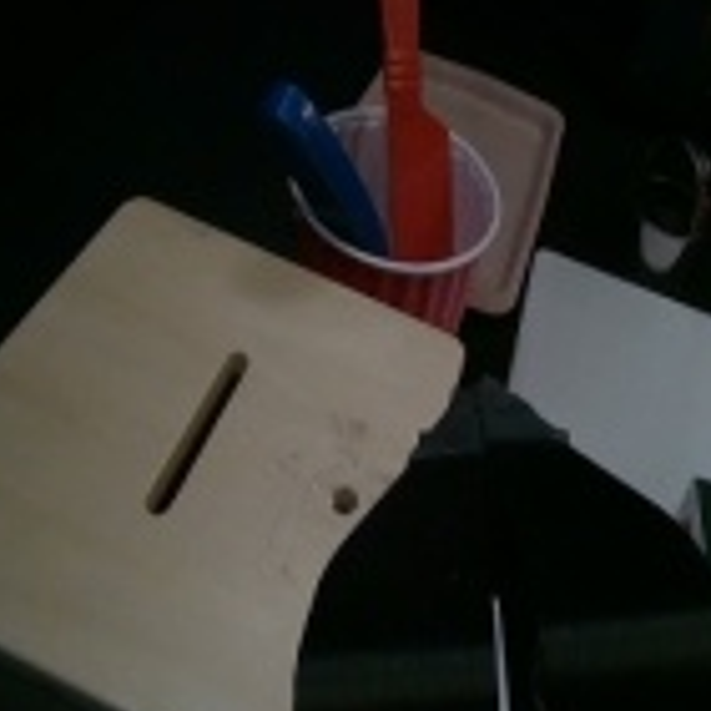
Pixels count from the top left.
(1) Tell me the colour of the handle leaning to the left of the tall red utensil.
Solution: The handle is blue.
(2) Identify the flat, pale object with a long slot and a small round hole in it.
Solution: It is a wooden board.
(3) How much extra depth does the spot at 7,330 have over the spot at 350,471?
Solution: around 6.9in
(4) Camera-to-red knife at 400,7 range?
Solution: around 14.2in
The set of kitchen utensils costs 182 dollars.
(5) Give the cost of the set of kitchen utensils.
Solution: 182 dollars
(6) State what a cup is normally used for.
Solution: Holding drinks
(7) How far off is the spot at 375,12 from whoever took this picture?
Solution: around 28.0in
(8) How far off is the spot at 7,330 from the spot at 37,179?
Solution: around 4.2in
